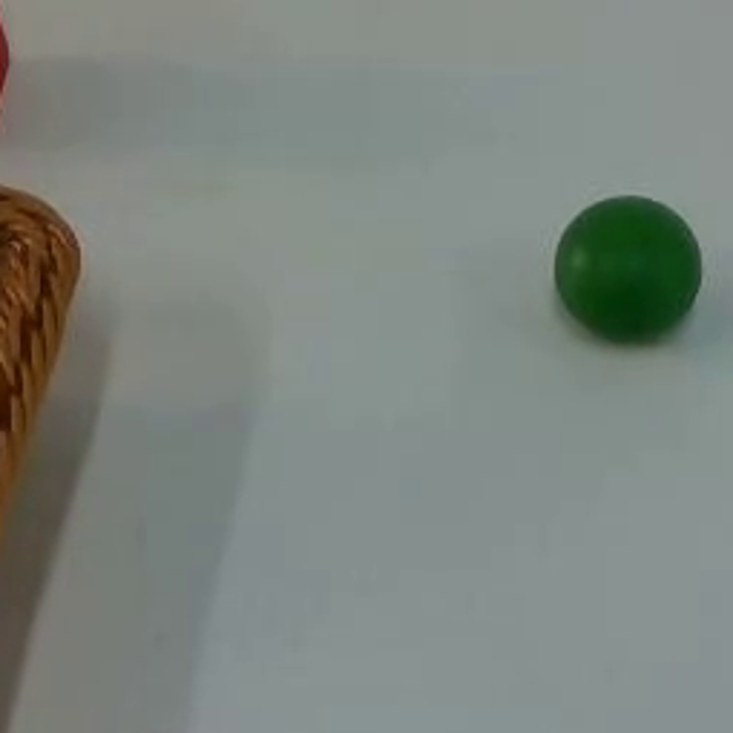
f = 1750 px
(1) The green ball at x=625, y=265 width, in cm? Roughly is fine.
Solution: The green ball at x=625, y=265 has a width of 4 cm.
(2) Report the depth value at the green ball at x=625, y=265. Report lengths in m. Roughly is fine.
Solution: Relative to the camera, the green ball at x=625, y=265 sits at a depth of 0.51 m.
